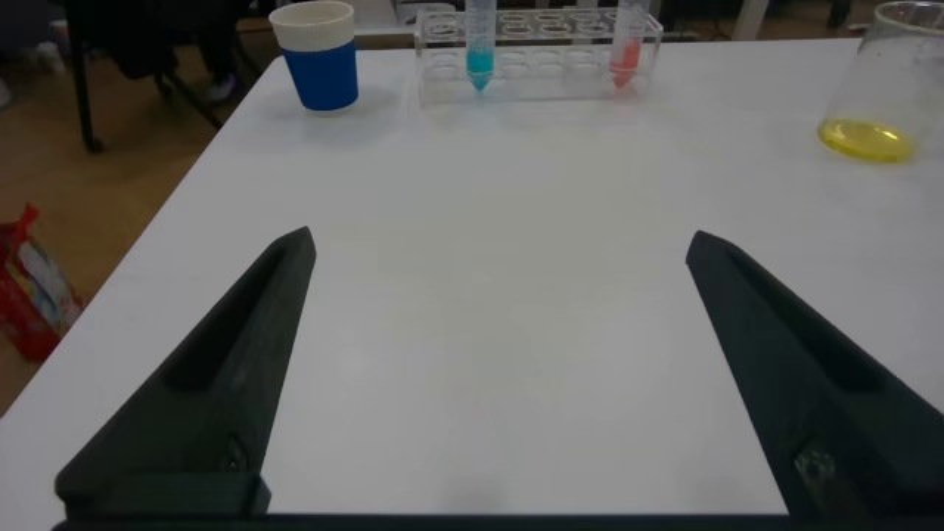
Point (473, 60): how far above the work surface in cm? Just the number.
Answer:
4.2
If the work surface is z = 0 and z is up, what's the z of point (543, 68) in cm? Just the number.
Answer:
2.0
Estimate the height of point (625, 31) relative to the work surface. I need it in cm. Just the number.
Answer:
6.7
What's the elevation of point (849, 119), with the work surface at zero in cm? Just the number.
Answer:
3.1
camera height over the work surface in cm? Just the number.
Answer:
22.4
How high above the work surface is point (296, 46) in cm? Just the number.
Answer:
7.2
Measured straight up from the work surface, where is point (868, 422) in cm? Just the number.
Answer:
15.6
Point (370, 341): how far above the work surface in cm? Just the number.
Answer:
0.0
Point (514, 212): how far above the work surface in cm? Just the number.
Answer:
0.0
